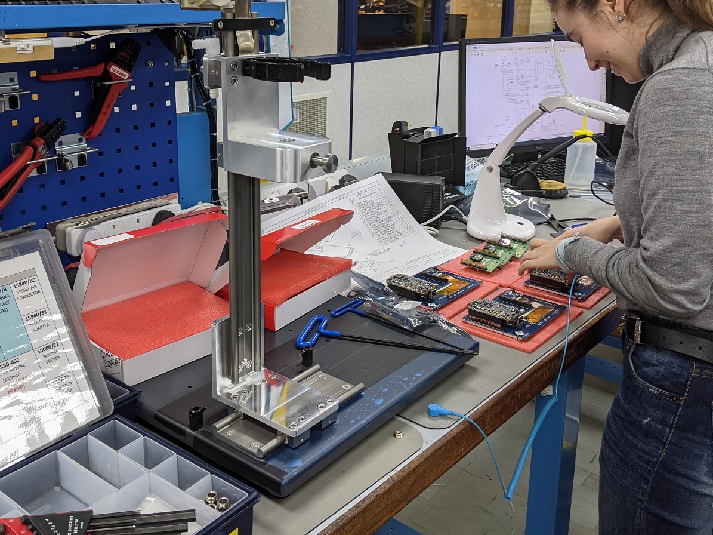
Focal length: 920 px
**As seen in the photo, which lies farther from the camera: the second computer monitor at x=521, y=91 or the cardboard box with red foam at x=153, y=294?**
the second computer monitor

**Camera distance of the desk lamp with magnifier (m)?**
around 2.10 meters

**Is pixel x=669, y=11 farther from the camera than pixel x=285, y=406? Yes or no?**
yes

**In this image, is pixel x=510, y=63 over 1.5 meters away from the camera? Yes or no?**
yes

**Tell me the distance between the camera and pixel x=419, y=150. Use m.**
around 2.24 meters

